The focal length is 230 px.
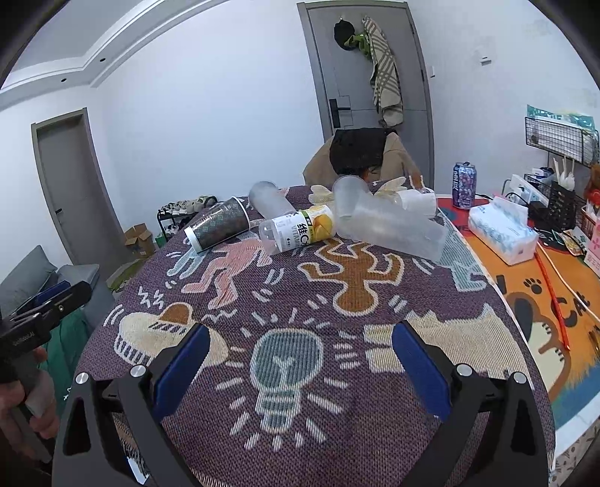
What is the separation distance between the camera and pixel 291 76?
53.47 inches

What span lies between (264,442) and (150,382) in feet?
0.50

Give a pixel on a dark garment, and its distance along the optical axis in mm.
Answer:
[360, 154], 954 mm

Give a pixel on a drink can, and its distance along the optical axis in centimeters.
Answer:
[464,184], 42.8 centimeters

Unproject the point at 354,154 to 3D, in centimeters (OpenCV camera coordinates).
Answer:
(25.0, -47.0, 97.3)

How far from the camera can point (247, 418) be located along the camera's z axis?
17.6 centimetres

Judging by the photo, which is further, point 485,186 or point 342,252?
point 485,186

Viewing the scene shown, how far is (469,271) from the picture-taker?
0.28m

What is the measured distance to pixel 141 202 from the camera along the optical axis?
2091 millimetres

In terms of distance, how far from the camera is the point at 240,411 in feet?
0.60

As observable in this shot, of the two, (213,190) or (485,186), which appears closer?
(485,186)

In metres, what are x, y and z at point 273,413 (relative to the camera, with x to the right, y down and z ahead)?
(-0.025, 0.147, 0.179)

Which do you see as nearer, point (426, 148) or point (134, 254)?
point (426, 148)

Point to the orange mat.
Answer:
(533, 300)

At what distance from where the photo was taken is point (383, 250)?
37.2 centimetres

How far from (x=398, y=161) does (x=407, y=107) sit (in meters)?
1.02

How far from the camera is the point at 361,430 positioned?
151 millimetres

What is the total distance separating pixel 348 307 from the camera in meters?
0.28

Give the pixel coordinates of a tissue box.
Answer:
(503, 234)

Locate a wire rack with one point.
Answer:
(561, 135)

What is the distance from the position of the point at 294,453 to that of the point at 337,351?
11.8 centimetres

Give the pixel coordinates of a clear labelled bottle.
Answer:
(300, 229)

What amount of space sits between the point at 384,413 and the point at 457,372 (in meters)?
0.14
